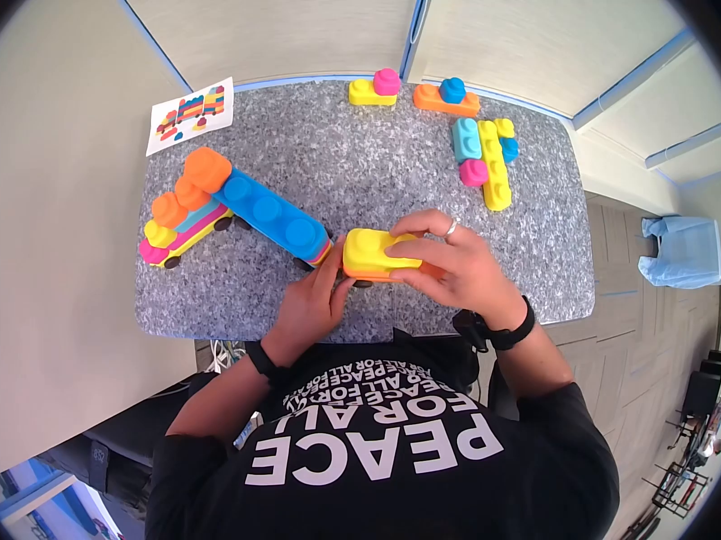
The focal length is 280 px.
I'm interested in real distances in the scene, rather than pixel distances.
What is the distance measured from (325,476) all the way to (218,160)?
326mm

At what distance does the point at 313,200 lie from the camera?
17.75 inches

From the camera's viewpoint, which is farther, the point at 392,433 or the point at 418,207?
the point at 418,207

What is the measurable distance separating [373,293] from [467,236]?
213 millimetres

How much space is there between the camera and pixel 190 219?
35.5 centimetres

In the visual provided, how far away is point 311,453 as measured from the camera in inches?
7.97

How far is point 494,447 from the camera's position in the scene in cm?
19.1

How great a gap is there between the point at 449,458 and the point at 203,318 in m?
0.433

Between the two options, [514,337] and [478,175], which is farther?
[478,175]

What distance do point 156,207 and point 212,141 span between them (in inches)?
8.96

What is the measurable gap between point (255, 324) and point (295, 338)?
108mm

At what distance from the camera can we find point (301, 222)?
0.917 feet

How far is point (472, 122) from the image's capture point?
433mm

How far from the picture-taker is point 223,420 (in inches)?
12.31

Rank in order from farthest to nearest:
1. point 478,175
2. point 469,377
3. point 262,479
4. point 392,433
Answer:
1. point 469,377
2. point 478,175
3. point 392,433
4. point 262,479

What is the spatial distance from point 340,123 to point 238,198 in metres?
0.286

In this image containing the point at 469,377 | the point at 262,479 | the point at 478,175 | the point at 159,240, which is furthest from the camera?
the point at 469,377

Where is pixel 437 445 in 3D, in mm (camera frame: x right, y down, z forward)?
(71, 157, 206)

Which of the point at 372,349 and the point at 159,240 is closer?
the point at 159,240

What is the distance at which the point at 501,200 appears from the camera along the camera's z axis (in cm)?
42.9

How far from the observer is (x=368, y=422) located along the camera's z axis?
242mm

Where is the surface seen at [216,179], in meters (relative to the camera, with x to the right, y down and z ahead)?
(-0.156, -0.100, 0.264)

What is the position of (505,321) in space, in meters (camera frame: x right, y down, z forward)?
(0.178, 0.061, 0.301)
